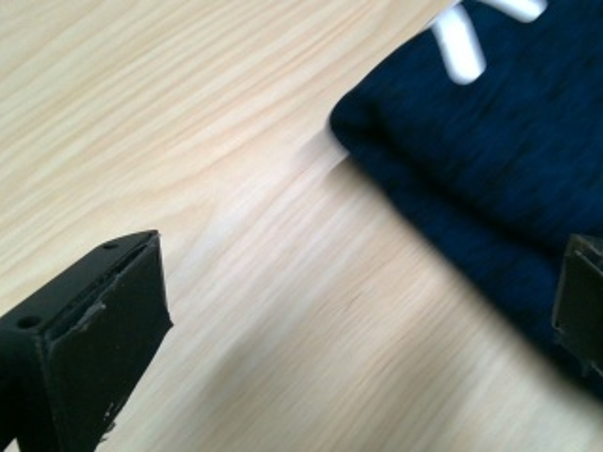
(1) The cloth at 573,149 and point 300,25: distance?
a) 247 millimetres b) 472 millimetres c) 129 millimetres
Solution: c
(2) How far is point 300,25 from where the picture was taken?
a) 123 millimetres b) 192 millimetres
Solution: b
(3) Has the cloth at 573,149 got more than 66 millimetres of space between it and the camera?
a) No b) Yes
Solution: b
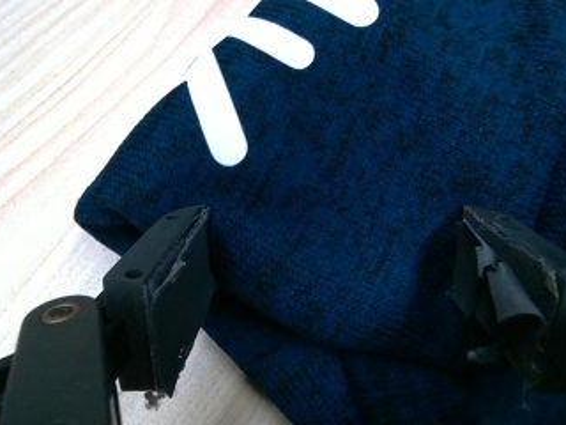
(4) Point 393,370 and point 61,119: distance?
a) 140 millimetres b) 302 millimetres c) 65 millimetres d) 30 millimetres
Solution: a
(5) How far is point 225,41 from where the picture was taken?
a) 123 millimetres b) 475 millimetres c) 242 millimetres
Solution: a
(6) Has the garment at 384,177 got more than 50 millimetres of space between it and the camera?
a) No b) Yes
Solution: b
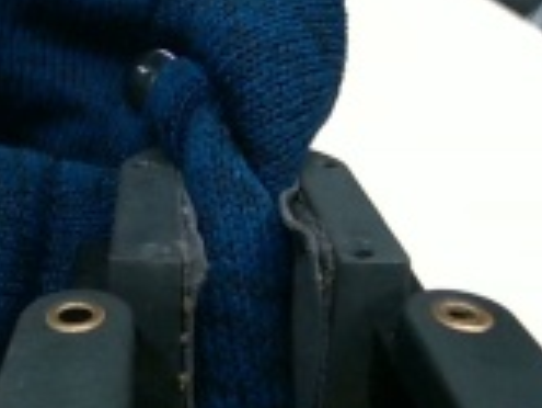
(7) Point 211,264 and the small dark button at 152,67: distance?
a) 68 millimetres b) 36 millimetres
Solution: b
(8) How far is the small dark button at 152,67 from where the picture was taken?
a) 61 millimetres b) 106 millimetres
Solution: b
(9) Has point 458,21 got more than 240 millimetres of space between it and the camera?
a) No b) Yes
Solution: b
